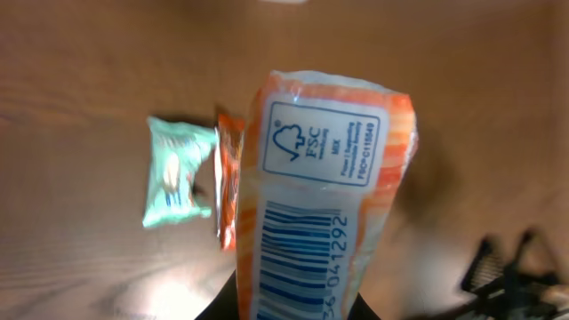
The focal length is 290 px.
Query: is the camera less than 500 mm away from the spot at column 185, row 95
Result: Yes.
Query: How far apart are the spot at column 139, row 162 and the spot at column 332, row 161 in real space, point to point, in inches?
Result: It comes to 13.2 in.
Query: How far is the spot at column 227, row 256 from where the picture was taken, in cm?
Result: Looks like 38.9 cm.
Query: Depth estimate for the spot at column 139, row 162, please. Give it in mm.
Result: I'd say 343 mm.
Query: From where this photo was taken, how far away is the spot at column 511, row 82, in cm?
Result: Approximately 62.4 cm.
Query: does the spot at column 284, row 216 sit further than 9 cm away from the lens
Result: No.
